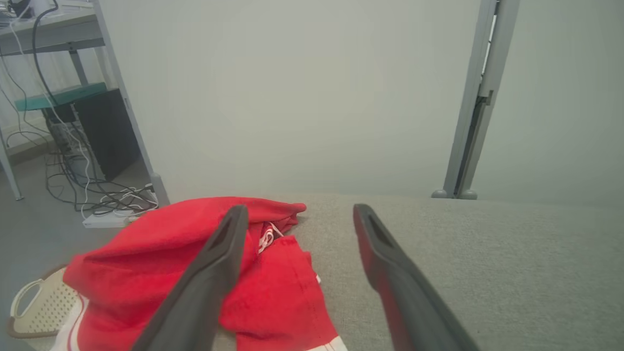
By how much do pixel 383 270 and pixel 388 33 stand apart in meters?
0.661

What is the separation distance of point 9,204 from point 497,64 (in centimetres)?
228.4

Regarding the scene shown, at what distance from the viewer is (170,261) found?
23.3 cm

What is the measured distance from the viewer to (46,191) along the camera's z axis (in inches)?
57.50

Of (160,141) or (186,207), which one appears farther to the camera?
(160,141)

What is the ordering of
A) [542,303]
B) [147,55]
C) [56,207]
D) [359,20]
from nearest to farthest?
[542,303] → [359,20] → [147,55] → [56,207]

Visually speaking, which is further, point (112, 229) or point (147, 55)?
point (112, 229)

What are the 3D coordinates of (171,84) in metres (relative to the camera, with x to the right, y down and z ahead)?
(-0.418, -0.271, 0.791)

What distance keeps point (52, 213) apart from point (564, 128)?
2.023 meters

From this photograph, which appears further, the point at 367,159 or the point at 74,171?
the point at 74,171

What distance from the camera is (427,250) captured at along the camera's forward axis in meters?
0.331

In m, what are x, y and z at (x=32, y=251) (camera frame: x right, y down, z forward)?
(-1.141, 0.307, 0.982)

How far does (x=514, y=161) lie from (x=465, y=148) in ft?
0.397

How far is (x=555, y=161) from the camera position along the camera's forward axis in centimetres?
65.0

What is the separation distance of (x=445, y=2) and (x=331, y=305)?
0.635m

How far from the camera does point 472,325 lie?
0.235 meters

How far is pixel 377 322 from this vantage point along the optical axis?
24.5cm

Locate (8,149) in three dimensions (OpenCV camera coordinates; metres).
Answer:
(-2.349, -0.210, 1.894)

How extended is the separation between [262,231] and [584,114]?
0.759m

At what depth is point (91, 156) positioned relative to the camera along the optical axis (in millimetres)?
1456

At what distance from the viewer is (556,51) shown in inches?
22.10

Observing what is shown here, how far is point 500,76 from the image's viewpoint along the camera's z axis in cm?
60.8

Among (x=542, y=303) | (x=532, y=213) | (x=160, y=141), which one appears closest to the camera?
(x=542, y=303)
